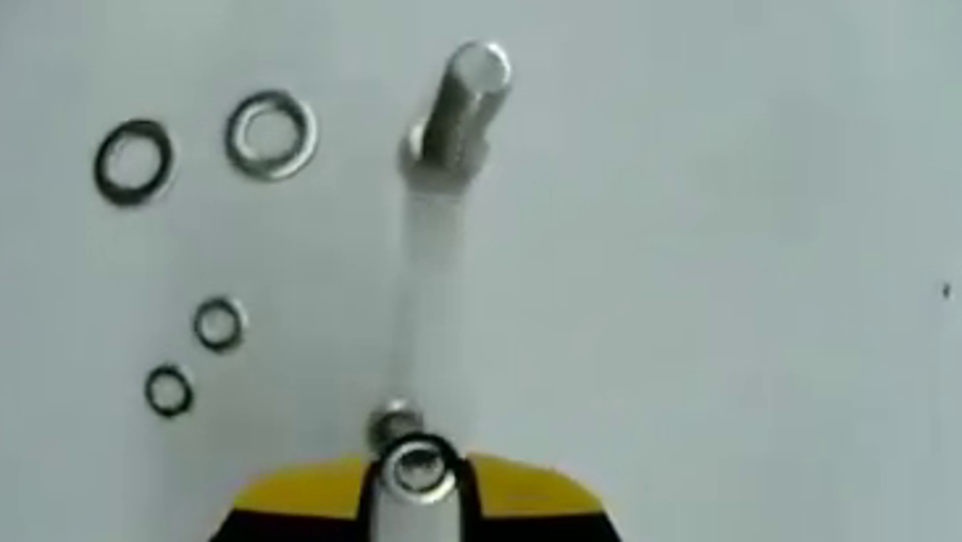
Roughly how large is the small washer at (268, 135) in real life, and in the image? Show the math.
Actual span ≈ 3.5 cm
Endpoints: (227, 135), (316, 135)
Span in pixels = 316 − 227 = 89 px
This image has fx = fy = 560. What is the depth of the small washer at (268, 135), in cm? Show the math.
Distance from the camera = focal length × actual span ÷ span in pixels = 560 × 3.5 ÷ 89 = 22.0 cm
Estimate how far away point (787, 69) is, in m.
0.248
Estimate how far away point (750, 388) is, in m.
0.199
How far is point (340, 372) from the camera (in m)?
0.187
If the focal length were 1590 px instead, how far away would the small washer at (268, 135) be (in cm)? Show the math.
Distance from the camera = focal length × actual span ÷ span in pixels = 1590 × 3.5 ÷ 89 = 62.5 cm
